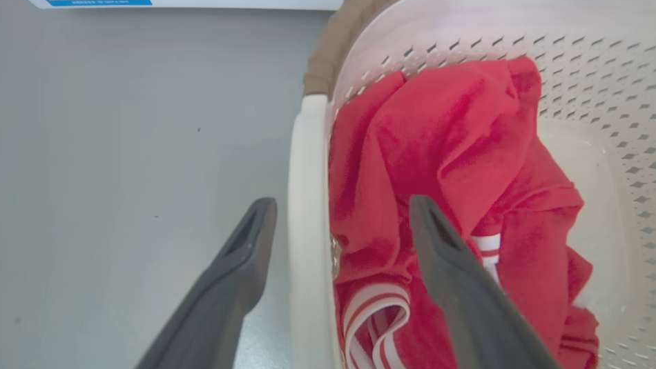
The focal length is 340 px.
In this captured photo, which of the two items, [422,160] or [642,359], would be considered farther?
[642,359]

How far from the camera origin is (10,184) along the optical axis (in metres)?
0.24

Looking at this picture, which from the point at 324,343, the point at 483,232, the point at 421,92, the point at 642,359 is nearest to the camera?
the point at 324,343

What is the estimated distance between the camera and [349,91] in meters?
0.15

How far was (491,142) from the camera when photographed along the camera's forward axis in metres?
0.17

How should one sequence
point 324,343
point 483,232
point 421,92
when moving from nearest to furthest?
point 324,343 → point 421,92 → point 483,232

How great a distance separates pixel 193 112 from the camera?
0.25 meters

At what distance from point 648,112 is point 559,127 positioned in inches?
2.32

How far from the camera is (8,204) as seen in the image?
0.24 meters

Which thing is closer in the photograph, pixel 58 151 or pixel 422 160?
pixel 422 160

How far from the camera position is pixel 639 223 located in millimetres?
253

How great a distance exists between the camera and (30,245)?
238mm

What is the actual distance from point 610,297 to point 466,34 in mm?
250

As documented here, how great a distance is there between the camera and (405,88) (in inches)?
6.25

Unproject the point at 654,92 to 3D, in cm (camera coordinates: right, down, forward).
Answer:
(22.8, -6.4, 20.8)

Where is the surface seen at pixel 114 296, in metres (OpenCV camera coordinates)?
(-0.145, 0.075, 0.238)

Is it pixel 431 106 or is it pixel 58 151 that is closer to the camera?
pixel 431 106

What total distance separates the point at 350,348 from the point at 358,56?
0.450 ft

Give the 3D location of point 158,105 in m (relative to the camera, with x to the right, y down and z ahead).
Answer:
(-0.126, -0.059, 0.249)

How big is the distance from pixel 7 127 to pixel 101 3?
0.11 meters

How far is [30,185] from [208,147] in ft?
0.41

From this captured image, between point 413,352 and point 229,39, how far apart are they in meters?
0.25

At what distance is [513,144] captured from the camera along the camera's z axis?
0.17 meters
